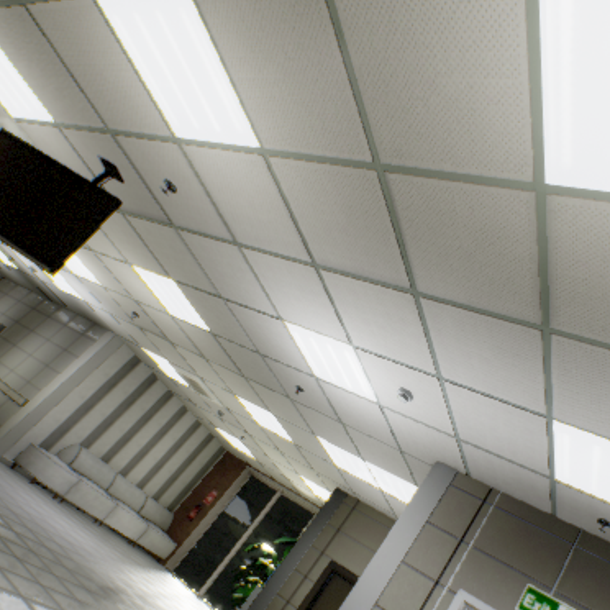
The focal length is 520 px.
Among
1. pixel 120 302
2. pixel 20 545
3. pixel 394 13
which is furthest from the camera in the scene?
pixel 120 302

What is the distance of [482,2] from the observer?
2.16 meters

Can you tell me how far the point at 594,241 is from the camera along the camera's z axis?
97.0 inches

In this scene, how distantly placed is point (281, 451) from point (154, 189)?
683 centimetres

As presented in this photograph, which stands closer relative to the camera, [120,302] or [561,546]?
[561,546]

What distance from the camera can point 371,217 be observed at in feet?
11.6

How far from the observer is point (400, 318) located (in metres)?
4.15

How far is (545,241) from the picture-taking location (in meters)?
2.69

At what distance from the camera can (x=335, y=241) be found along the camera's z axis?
402 cm

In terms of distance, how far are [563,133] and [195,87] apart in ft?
8.26

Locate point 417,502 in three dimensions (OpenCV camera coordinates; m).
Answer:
(1.25, 2.19, 5.45)

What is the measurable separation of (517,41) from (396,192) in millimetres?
1171

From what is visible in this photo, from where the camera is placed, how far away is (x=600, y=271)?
8.34ft

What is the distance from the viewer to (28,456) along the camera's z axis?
11.3m

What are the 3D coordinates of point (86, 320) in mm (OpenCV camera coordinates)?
(-4908, 482, 13208)

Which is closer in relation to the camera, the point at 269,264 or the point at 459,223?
the point at 459,223

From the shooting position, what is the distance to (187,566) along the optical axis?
1327 centimetres

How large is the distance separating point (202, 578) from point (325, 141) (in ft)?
41.3

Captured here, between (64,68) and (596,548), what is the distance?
20.6 ft

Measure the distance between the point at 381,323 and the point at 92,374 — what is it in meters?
9.39

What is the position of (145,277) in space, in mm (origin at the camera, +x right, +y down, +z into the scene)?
(-2117, -304, 7819)

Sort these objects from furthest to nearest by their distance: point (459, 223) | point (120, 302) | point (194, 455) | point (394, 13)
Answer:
point (194, 455) → point (120, 302) → point (459, 223) → point (394, 13)

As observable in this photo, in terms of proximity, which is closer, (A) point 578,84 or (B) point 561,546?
(A) point 578,84
